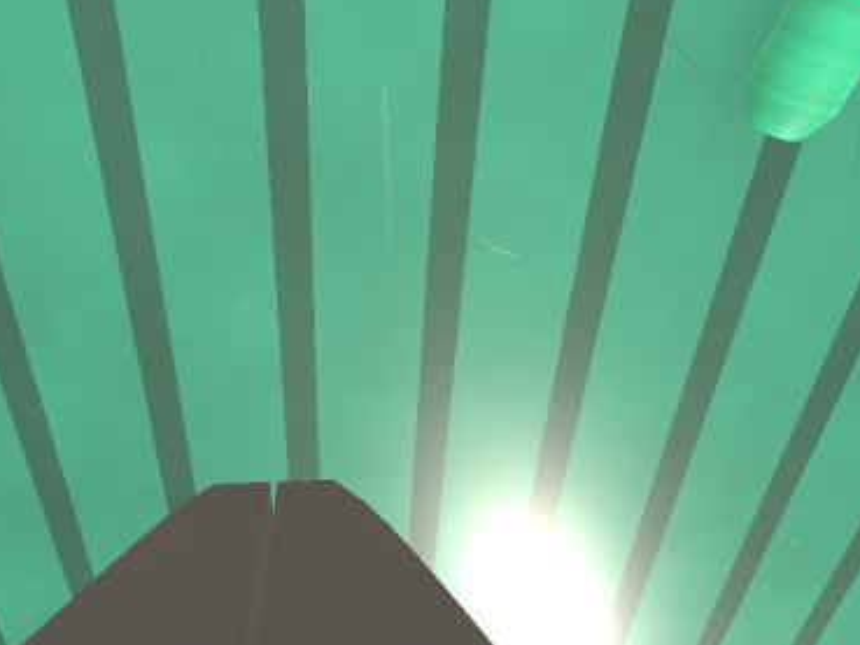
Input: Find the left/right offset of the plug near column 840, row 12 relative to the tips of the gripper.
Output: 0.103 meters to the right
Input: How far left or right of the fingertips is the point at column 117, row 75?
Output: 0.036 meters to the left
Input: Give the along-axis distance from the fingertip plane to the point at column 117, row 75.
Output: 0.095 meters
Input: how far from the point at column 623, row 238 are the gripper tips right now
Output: 0.133 meters
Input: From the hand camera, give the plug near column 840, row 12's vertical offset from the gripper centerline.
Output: 0.059 meters up
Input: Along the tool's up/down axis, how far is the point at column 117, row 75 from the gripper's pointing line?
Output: 0.045 meters up
